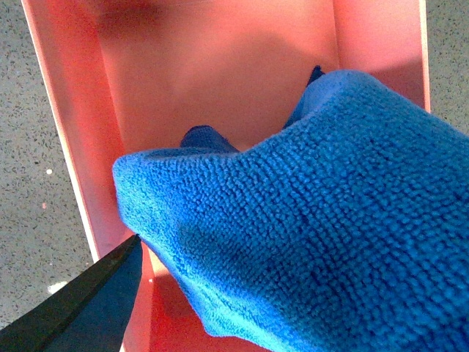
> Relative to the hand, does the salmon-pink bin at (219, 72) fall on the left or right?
left
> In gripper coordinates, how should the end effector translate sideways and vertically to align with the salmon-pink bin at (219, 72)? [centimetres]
left: 2.2 cm / up: 2.3 cm
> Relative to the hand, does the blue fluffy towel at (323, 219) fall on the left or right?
right
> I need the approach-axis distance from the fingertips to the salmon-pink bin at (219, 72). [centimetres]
approx. 19.2 cm
